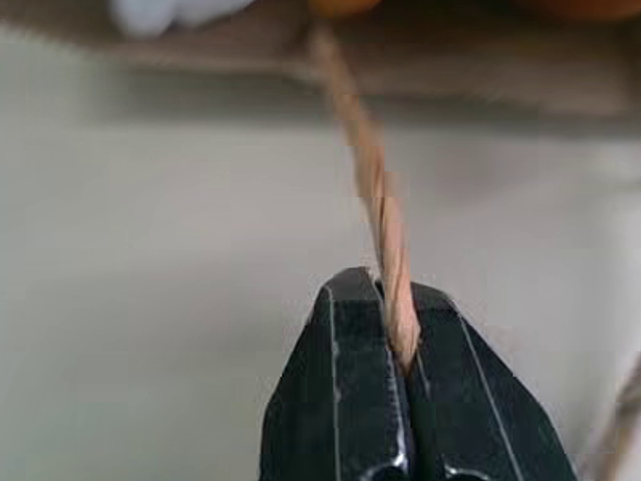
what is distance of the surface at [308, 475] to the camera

Roughly 0.059 m.

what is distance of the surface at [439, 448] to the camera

Roughly 0.061 m.

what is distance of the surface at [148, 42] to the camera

Roughly 0.116 m.

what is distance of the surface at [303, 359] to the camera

Roughly 0.073 m.

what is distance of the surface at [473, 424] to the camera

Roughly 0.064 m.

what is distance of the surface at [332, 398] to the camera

Roughly 0.066 m.

